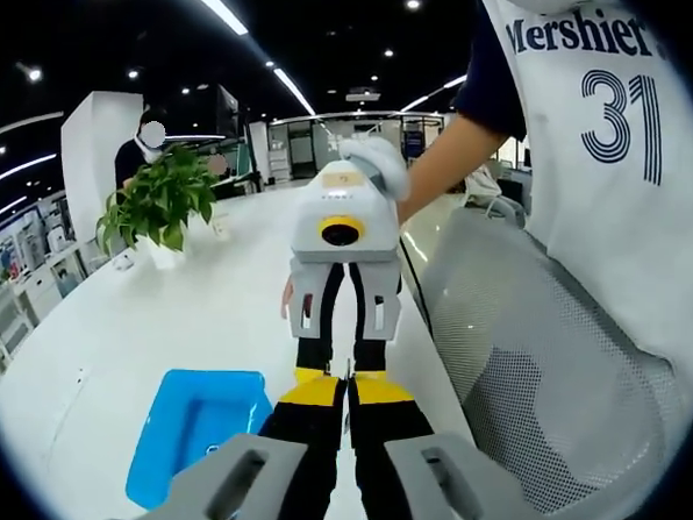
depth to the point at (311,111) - 522.5 cm.
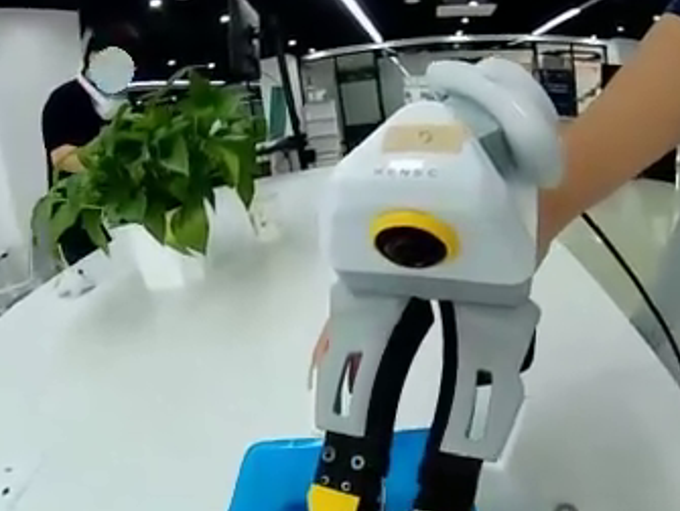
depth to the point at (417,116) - 13.7 cm.
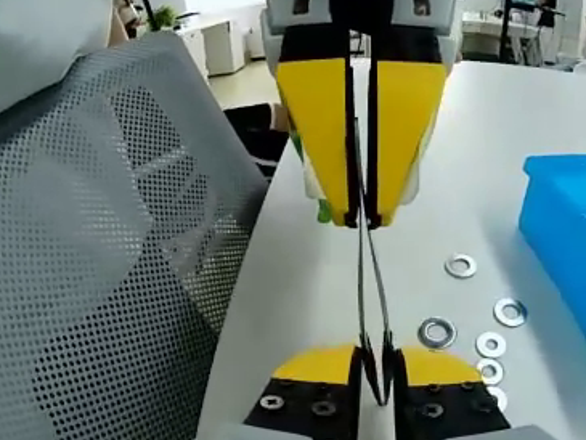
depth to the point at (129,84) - 21.3 cm.
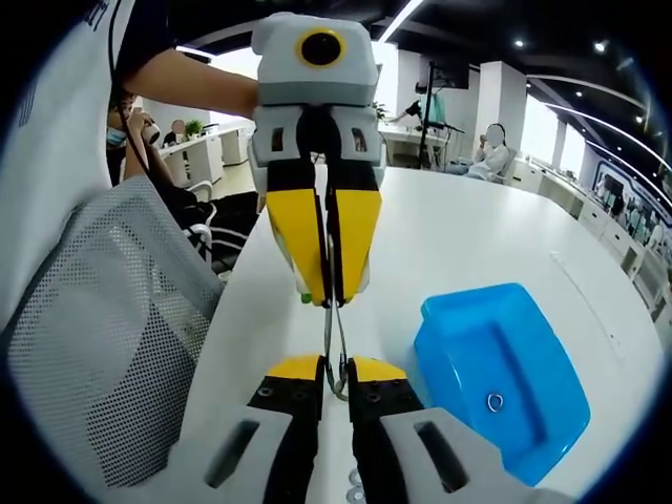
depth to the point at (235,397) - 13.3 cm.
